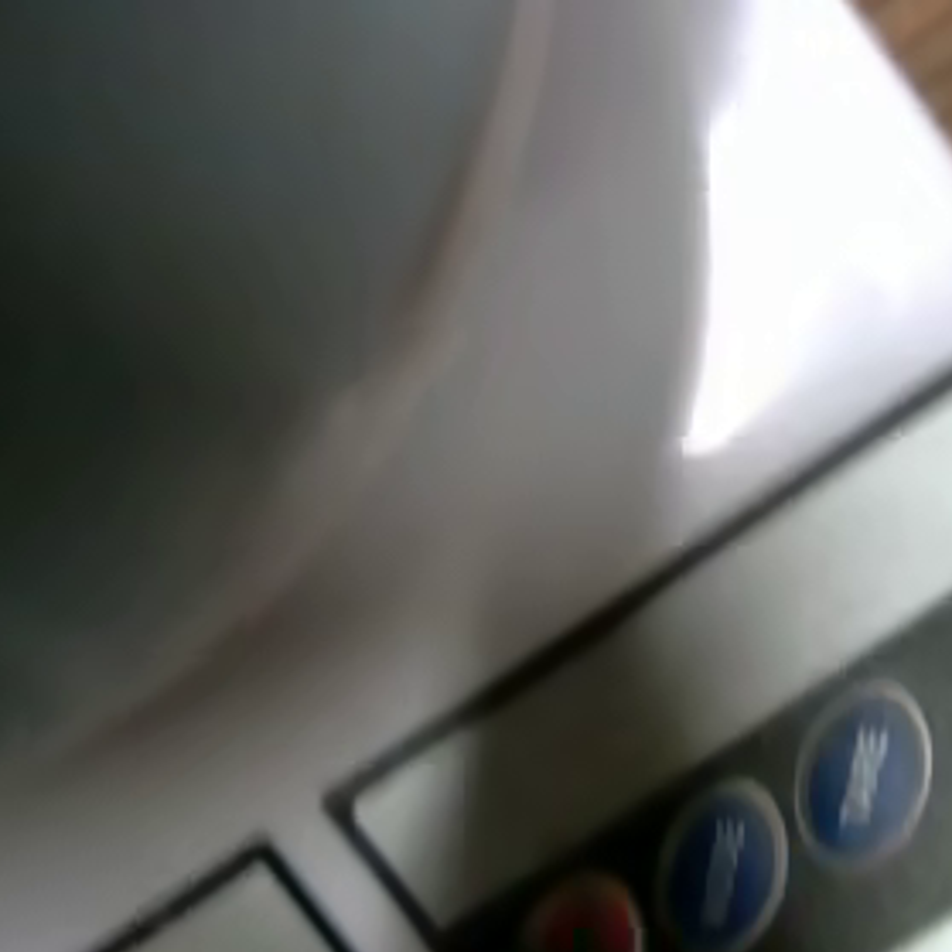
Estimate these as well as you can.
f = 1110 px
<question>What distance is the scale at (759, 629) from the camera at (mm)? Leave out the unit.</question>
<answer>92</answer>
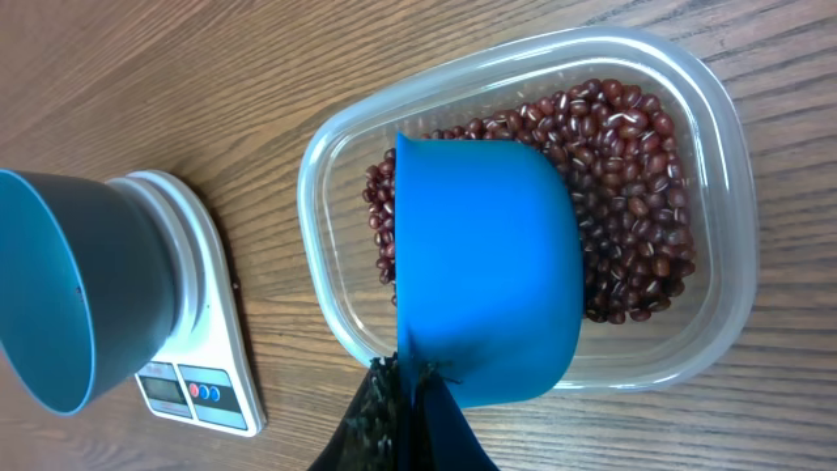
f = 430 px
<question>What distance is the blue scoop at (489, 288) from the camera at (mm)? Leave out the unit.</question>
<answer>108</answer>
